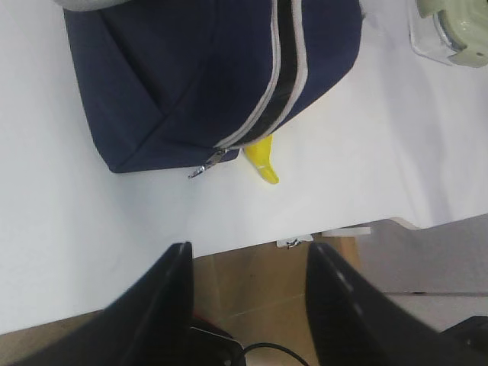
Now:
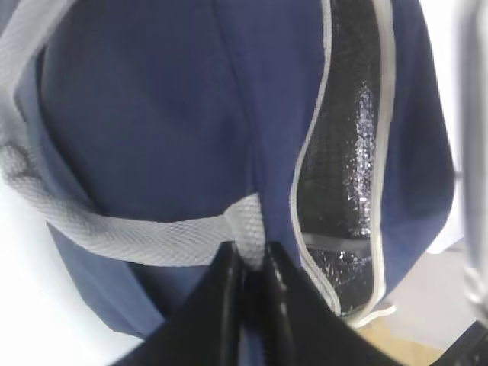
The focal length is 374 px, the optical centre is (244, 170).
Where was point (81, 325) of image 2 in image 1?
[101, 172]
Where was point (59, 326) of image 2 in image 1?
[84, 168]
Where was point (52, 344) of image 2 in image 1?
[77, 179]
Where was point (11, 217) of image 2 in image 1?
[63, 80]
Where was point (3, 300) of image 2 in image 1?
[47, 134]
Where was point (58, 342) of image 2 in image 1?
[81, 180]
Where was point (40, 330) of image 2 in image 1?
[70, 166]
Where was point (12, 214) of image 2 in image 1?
[64, 78]
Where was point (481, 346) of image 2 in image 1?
[481, 333]
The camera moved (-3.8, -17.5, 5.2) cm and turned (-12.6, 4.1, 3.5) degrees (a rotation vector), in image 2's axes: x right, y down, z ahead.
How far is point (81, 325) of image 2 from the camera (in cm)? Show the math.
Match in image 1: (101, 172)
Lens distortion: small
Corrected for the turn = (101, 172) rotated by (12.6, -4.1, -3.5) degrees = (64, 97)
Parallax in y = 97 - 325 = -228 px
Pixels from centre = 97 - 170 = -73 px
Depth = (focal length * move down - pixels from centre * move ahead) / parallax = (374 * (-17.5) - (-73) * 5.2) / (-228) = (-6545 - (-379.6)) / (-228) = -6165.4 / (-228) = 27.0 cm
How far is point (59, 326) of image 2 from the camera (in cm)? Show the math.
Match in image 1: (84, 168)
Lens distortion: small
Corrected for the turn = (84, 168) rotated by (12.6, -4.1, -3.5) degrees = (45, 94)
Parallax in y = 94 - 326 = -232 px
Pixels from centre = 94 - 170 = -76 px
Depth = (focal length * move down - pixels from centre * move ahead) / parallax = (374 * (-17.5) - (-76) * 5.2) / (-232) = (-6545 - (-395.2)) / (-232) = -6149.8 / (-232) = 26.5 cm
